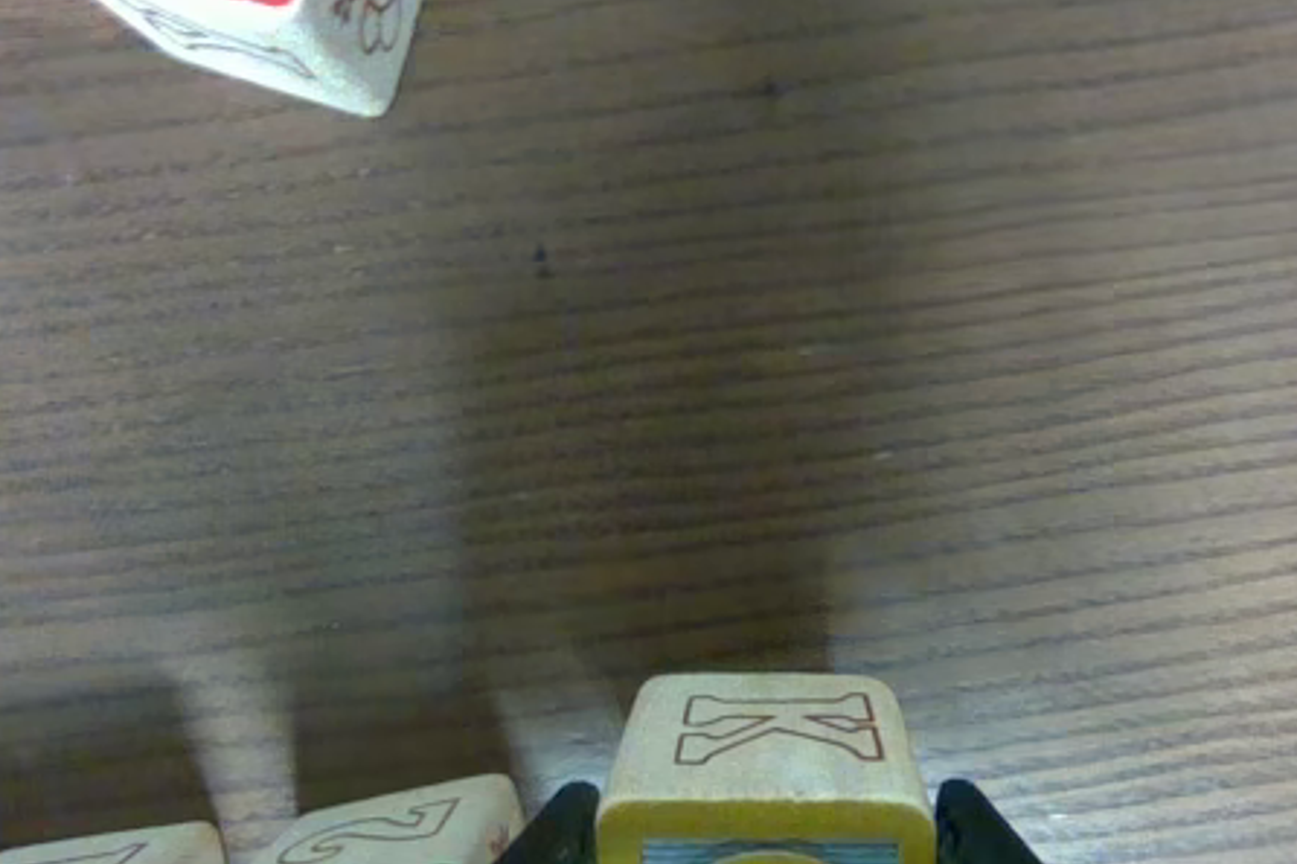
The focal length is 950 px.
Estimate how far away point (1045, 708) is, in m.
0.135
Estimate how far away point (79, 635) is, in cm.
12.4
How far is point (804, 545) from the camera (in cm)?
13.1
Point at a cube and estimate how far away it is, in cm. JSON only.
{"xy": [763, 813], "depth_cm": 7.9}
